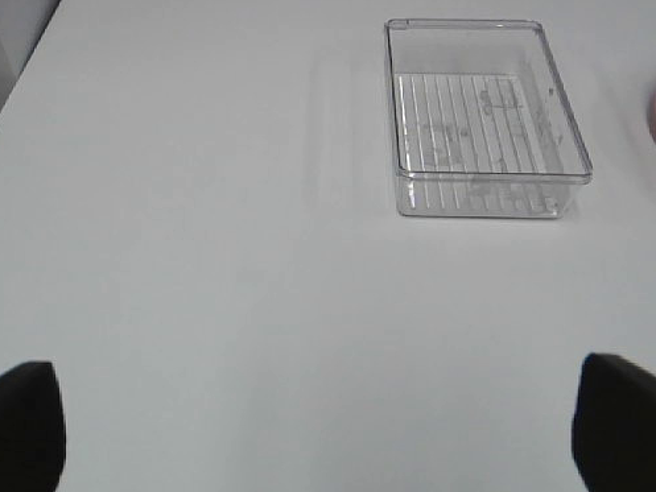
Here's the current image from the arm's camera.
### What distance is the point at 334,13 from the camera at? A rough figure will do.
The point at 334,13 appears at a camera distance of 646 millimeters.

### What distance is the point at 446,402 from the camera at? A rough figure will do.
The point at 446,402 appears at a camera distance of 387 millimeters.

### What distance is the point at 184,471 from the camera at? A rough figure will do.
The point at 184,471 appears at a camera distance of 356 millimeters.

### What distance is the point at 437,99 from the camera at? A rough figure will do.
The point at 437,99 appears at a camera distance of 567 millimeters.

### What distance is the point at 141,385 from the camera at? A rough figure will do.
The point at 141,385 appears at a camera distance of 386 millimeters.

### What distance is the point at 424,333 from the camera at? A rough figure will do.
The point at 424,333 appears at a camera distance of 417 millimeters.

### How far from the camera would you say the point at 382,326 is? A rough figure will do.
Seen from the camera, the point at 382,326 lies at a depth of 418 millimeters.

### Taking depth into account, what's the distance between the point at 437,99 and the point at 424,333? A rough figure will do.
The distance separating the point at 437,99 and the point at 424,333 is roughly 240 millimeters.

